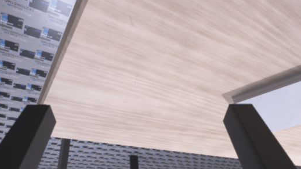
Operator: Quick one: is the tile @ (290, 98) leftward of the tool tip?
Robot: No.
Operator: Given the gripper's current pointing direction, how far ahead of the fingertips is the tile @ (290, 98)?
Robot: 0.070 m.
